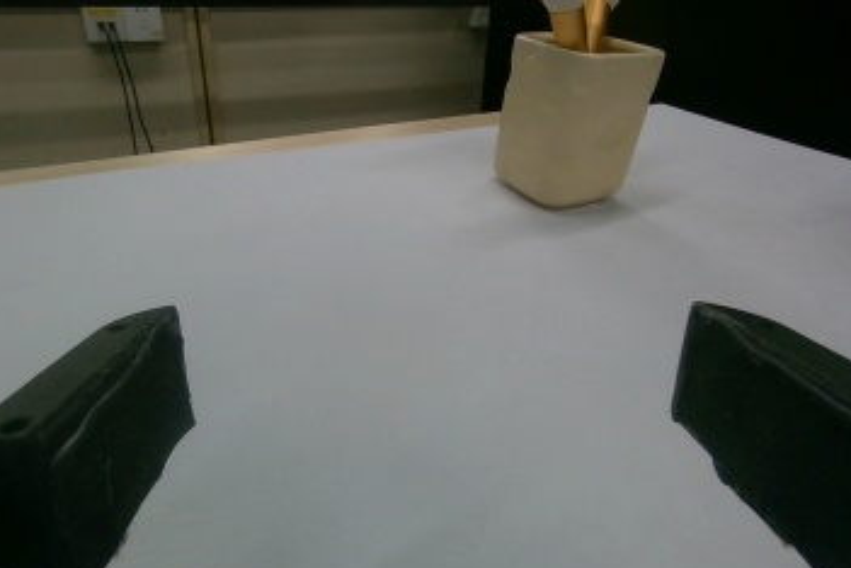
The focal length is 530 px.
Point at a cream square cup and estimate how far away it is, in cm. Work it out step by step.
Location: (575, 98)
Endpoints: (560, 206), (588, 53)
Apparent size = √((588 - 560)² + (206 - 53)²) = 156 px
Actual size ≈ 10.3 cm
Distance from the camera = focal length × actual size / apparent size = 530 × 10.3 / 156 = 35.0 cm
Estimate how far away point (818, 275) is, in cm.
33.3
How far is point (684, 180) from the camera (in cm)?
45.3
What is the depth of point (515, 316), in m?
0.280
